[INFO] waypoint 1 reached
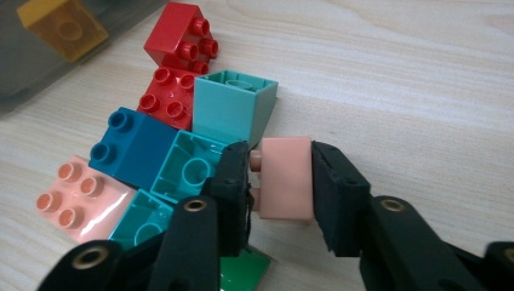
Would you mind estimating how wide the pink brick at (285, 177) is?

19 millimeters

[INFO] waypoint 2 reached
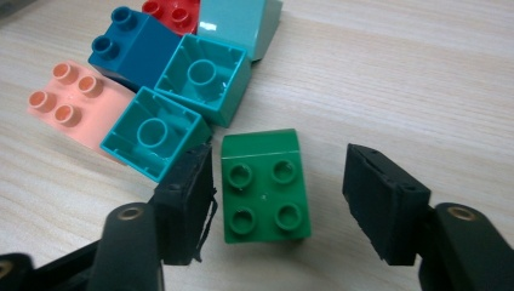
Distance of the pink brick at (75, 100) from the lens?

120 millimeters

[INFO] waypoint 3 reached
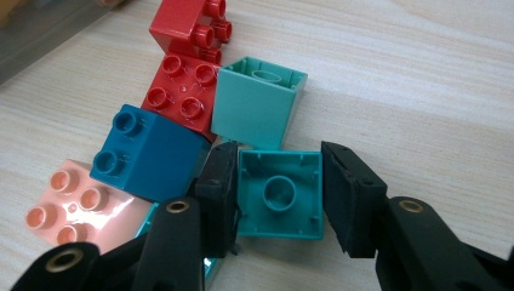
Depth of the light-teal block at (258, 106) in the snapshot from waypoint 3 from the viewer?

102 millimeters

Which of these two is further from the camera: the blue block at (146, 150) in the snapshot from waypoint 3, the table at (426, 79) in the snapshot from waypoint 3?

the table

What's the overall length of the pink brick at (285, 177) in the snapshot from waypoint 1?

30 millimeters

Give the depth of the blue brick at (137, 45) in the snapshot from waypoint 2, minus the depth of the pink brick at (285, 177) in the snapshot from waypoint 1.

20 millimeters

